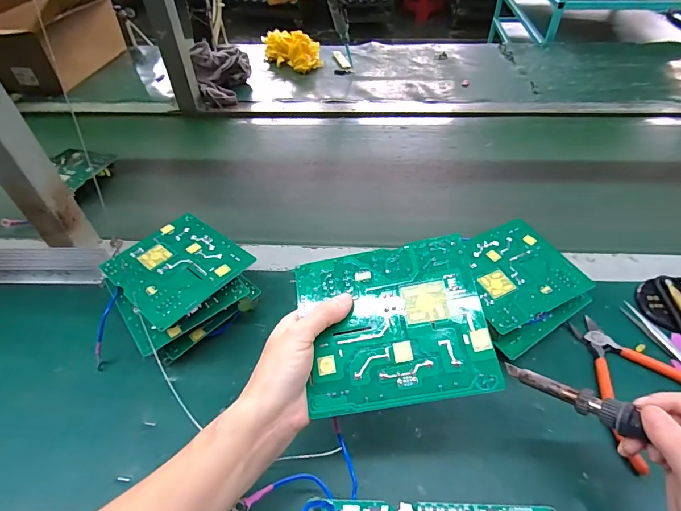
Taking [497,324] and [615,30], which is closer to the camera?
[497,324]

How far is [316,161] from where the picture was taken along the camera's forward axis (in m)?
0.670

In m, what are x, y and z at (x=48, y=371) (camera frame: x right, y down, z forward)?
(-0.304, 0.121, 0.392)

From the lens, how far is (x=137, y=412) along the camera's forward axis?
36.4 centimetres

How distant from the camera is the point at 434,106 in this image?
782mm

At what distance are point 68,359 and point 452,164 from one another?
616 millimetres

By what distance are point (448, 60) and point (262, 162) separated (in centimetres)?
61.6

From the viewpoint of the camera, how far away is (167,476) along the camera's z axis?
24.1 cm

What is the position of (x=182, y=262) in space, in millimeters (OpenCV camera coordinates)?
(-169, 8, 401)

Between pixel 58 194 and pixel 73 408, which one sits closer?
pixel 73 408

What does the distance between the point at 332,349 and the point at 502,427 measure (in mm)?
194

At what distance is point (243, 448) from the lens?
0.788 feet

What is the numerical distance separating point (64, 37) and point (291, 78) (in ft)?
1.782

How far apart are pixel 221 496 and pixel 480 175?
0.586 metres

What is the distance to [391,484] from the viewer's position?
1.052 feet

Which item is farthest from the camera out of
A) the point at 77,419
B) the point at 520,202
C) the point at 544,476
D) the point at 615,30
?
the point at 615,30

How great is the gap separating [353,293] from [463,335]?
0.275ft

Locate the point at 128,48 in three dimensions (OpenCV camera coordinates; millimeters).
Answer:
(-636, -621, 1128)

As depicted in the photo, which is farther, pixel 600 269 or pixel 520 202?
pixel 520 202

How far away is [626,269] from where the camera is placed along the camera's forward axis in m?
0.464

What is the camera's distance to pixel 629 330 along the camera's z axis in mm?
410

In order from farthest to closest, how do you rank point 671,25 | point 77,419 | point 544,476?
point 671,25 > point 77,419 > point 544,476

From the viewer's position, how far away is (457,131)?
72.8 cm
